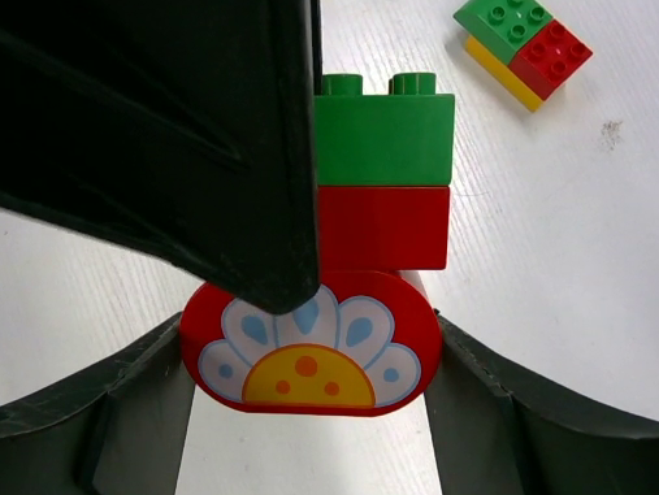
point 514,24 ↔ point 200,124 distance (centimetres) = 29
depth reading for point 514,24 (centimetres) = 30
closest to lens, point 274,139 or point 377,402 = point 274,139
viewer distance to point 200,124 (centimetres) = 7
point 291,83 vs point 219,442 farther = point 219,442
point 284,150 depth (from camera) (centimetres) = 7
